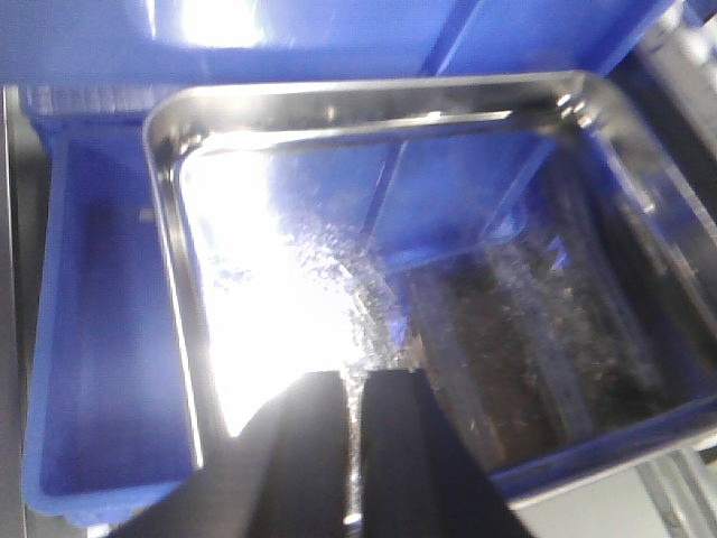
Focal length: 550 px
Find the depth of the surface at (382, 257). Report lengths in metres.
0.296m
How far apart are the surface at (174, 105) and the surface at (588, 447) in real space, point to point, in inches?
8.4in
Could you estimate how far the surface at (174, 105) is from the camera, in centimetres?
22.3cm
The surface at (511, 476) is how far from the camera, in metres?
0.210m
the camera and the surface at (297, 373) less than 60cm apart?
yep
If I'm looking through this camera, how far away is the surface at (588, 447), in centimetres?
22.1cm
